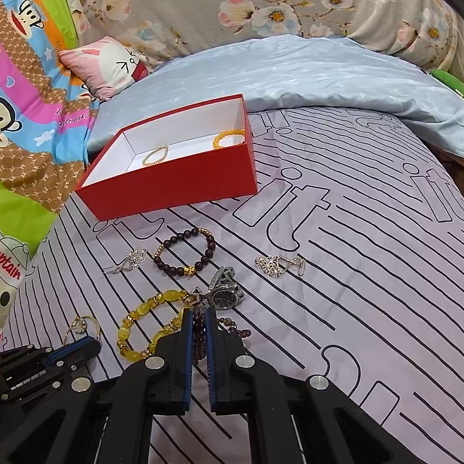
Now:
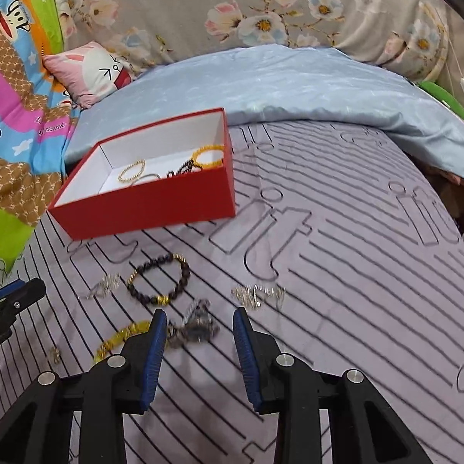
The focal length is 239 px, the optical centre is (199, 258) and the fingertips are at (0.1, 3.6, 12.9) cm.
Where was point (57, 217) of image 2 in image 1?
[83, 198]
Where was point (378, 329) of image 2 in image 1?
[396, 298]
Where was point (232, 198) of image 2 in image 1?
[254, 176]
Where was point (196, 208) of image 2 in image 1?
[219, 185]
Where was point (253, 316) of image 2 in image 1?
[276, 283]
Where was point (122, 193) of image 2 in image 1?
[147, 171]
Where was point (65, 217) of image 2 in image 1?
[92, 198]
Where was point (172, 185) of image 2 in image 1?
[196, 163]
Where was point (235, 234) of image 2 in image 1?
[257, 209]
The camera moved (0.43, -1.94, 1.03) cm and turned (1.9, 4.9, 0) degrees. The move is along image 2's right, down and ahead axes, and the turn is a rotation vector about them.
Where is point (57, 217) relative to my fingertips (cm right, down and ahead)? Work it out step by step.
Match in image 1: (83, 198)
Lens distortion: too large to triangulate
Estimated depth ≈ 26.4 cm
Right of the camera ≈ -18.2 cm
Down from the camera ≈ -5.2 cm
From the fingertips = (right, down, depth) - fingertips = (-18.2, -5.2, 26.4) - (0.1, 3.6, 12.9) = (-18.3, -8.8, 13.5) cm
If I closed now, would that point be between the fingertips? no
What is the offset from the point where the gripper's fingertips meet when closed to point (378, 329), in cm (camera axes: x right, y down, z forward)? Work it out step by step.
Match in image 1: (396, 298)
Lens distortion: too large to triangulate
Estimated depth ≈ 14.5 cm
Right of the camera ≈ 14.5 cm
Down from the camera ≈ 5.8 cm
From the fingertips = (right, down, depth) - fingertips = (14.5, 5.8, 14.5) - (0.1, 3.6, 12.9) = (14.4, 2.2, 1.6) cm
If I closed now, would that point be between the fingertips? no
